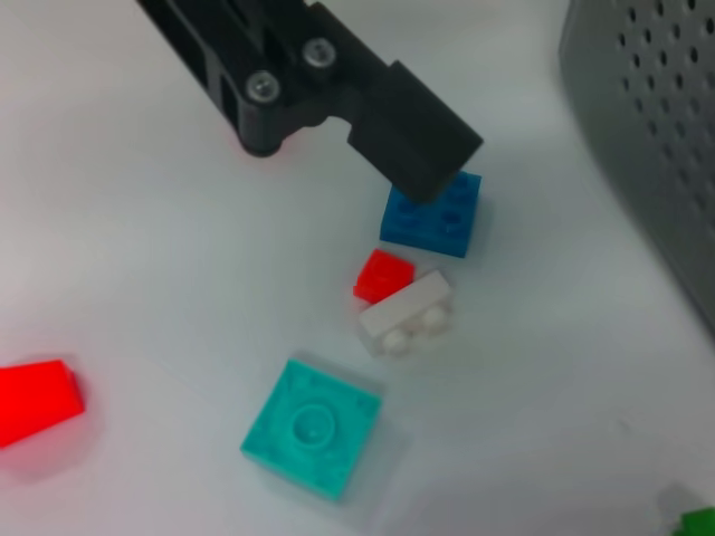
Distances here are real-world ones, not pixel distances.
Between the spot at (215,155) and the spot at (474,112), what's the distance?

~10.6 centimeters

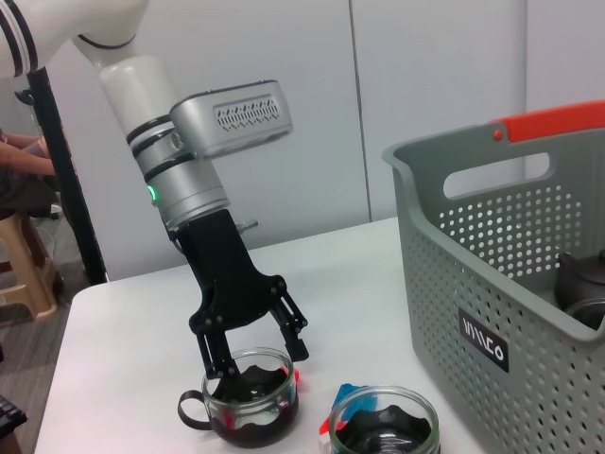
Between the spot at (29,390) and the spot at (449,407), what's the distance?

~166.7 centimeters

